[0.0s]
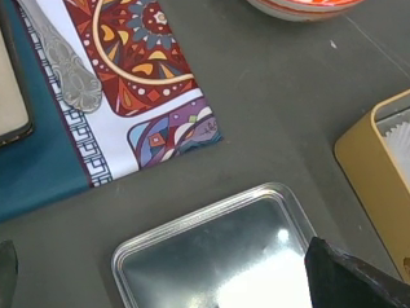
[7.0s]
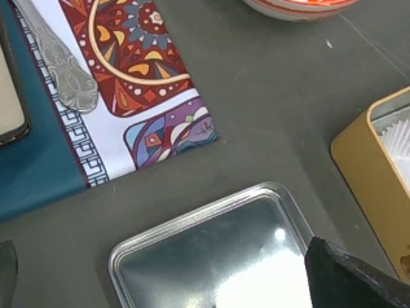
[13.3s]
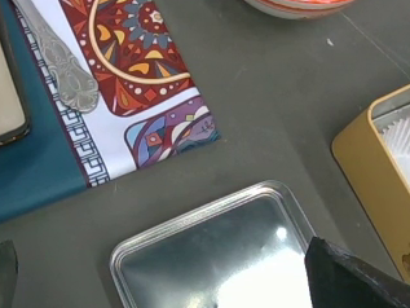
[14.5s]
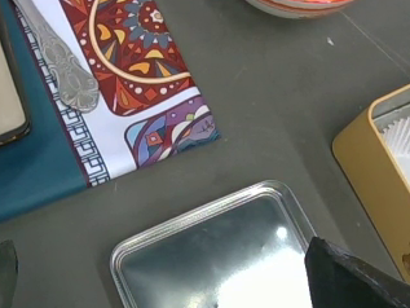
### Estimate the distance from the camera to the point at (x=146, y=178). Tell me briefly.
31.0 cm or so.

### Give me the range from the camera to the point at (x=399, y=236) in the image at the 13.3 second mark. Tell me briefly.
Roughly 30.0 cm from the viewpoint.

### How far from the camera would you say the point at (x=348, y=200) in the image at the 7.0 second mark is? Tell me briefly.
Looks like 32.8 cm.

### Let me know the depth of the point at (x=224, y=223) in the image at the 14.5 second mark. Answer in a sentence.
The point at (x=224, y=223) in the image at the 14.5 second mark sits about 30.6 cm away.

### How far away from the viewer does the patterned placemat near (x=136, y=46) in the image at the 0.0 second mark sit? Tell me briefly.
Around 33.4 cm.

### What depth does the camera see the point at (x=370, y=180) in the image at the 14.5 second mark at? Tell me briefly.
Roughly 30.6 cm from the viewpoint.

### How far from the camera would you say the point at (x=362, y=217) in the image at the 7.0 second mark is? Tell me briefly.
Its depth is about 32.5 cm.

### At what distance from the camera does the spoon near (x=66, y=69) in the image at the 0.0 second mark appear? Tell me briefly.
Estimated at 32.3 cm.

